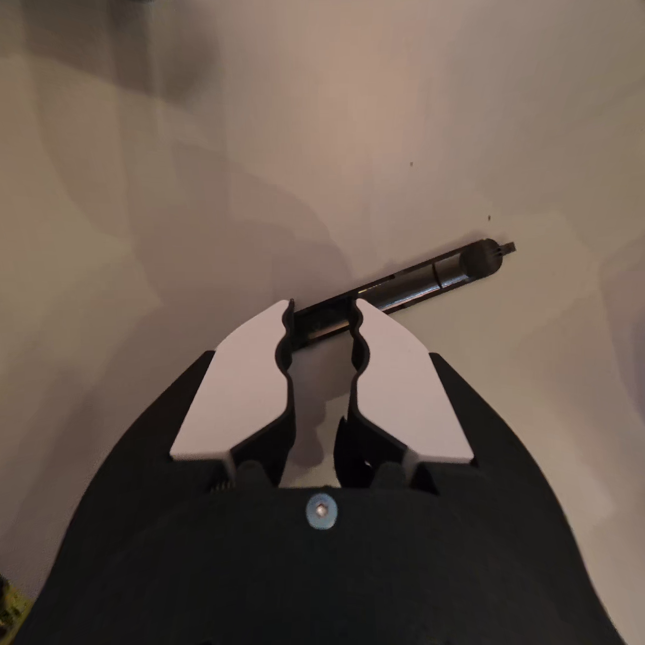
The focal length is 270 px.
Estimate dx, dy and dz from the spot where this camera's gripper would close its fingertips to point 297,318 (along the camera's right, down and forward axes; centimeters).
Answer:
(-1.4, 0.6, 0.1)

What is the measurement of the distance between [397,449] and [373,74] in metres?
0.17

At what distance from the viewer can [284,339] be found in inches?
3.91

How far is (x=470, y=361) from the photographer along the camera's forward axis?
15.2 cm

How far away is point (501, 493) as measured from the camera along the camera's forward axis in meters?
0.06

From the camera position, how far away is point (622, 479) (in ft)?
0.53

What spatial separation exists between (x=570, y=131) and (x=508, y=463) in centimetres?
17.6

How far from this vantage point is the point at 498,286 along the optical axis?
148 mm

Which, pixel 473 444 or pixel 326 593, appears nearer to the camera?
pixel 326 593

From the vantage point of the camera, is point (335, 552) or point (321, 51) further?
point (321, 51)

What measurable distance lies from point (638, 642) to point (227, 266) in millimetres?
344

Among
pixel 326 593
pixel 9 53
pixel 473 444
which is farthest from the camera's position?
pixel 9 53

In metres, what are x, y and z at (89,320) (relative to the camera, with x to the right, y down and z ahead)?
(-0.124, -0.001, 0.143)

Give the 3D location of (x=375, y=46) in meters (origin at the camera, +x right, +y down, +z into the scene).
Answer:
(0.026, -0.137, 0.134)

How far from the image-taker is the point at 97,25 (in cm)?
13.0

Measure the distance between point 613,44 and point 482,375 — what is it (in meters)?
0.18

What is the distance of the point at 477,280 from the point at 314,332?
0.304ft

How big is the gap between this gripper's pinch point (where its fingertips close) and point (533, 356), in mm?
122

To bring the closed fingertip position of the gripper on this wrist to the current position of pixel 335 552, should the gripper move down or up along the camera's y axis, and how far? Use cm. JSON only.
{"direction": "down", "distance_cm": 4.6}

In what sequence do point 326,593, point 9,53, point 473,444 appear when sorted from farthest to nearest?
point 9,53
point 473,444
point 326,593

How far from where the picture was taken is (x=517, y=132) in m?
0.14

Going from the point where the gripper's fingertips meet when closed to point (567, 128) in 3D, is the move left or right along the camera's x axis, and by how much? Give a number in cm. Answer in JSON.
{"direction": "right", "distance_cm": 12.7}

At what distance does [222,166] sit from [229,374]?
11.2 cm

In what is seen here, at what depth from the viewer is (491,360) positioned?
0.498 ft

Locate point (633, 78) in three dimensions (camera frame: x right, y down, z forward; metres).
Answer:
(0.159, -0.125, 0.138)

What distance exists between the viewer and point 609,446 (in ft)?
0.52

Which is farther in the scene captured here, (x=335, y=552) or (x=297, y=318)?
(x=297, y=318)
